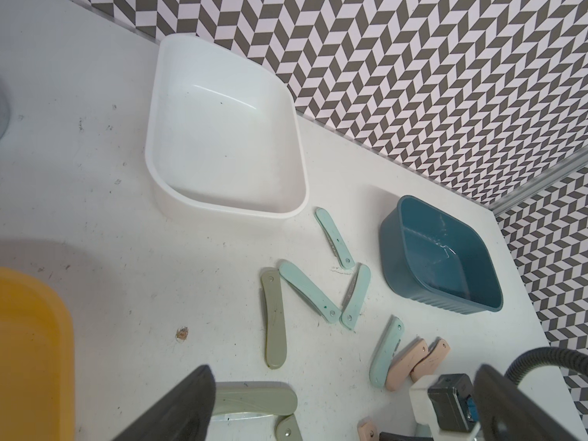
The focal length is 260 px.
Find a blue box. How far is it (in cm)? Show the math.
Position in the image: (438, 269)
Edges: (379, 231), (502, 295)
Apparent span = √((502 − 379)² + (295 − 231)²) = 139 px
Physical span ≈ 26.4 cm
Depth = focal length × physical span / apparent span = 260 × 26.4 / 139 = 49.4 cm
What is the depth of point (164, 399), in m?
0.073
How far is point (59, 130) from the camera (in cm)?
26.7
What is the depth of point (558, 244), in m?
0.734
